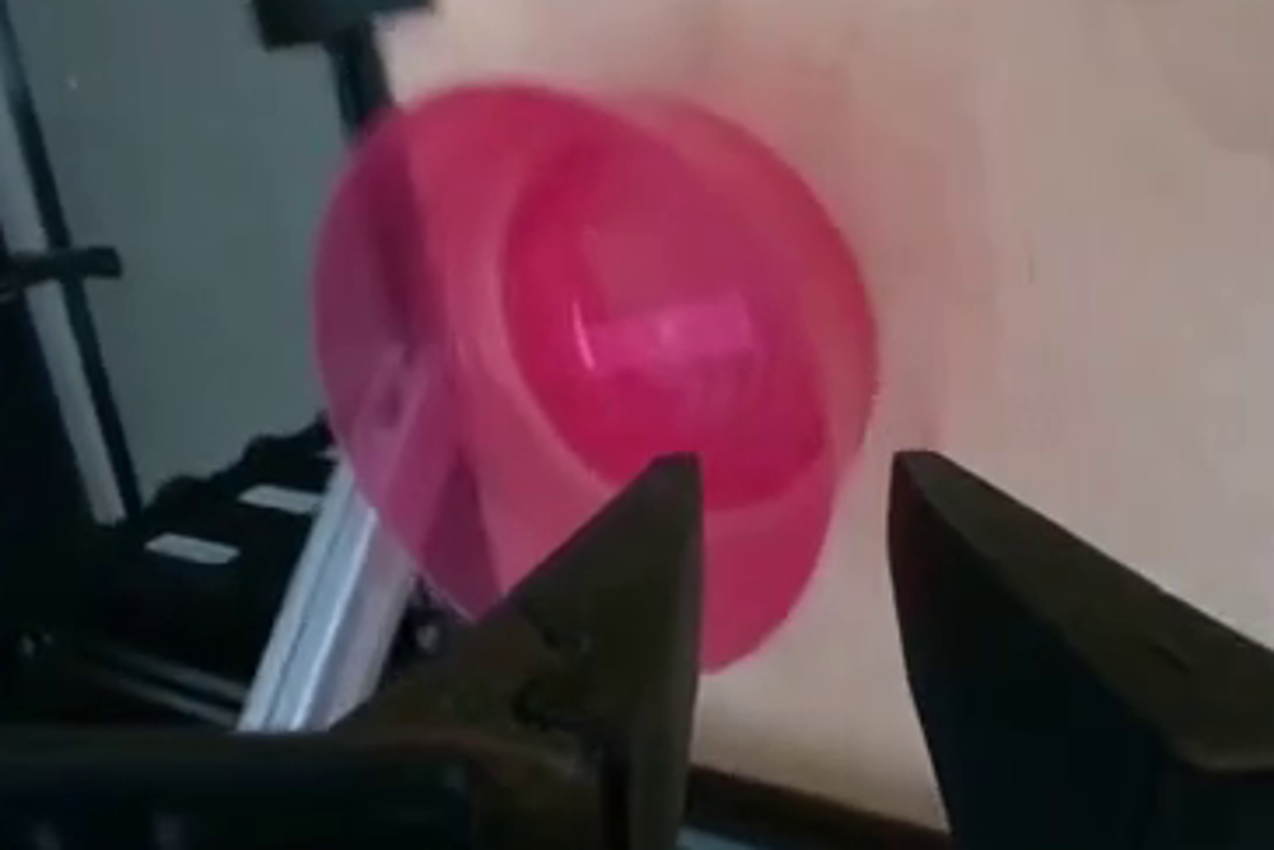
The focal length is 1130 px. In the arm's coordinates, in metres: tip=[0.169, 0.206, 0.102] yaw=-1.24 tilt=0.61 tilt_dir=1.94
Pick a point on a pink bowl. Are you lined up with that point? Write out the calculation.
Pink bowl: pixel (593, 309)
Spot straight below the gripper: (1112, 219)
Error right in the picture ≈ -0.109 m
Error up in the picture ≈ -0.039 m
Picture right, in the arm's axes = (cos(yaw), sin(yaw)) = (cos(-1.24), sin(-1.24)) = (0.325, -0.946)
Picture up, in the arm's axes = (-sin(yaw), cos(yaw)) = (0.946, 0.325)
Move = error right · picture right + error up · picture up = -0.109 · (0.325, -0.946) + (-0.039) · (0.946, 0.325) = (-0.072, 0.090) m
New position = tip + move = (0.169, 0.206) + (-0.072, 0.090) = (0.097, 0.296) m
Distance to move = √((-0.072)² + 0.090²) = 0.115 m
Lined up (within 0.02 m)? 0.115 ≥ 0.02, so no
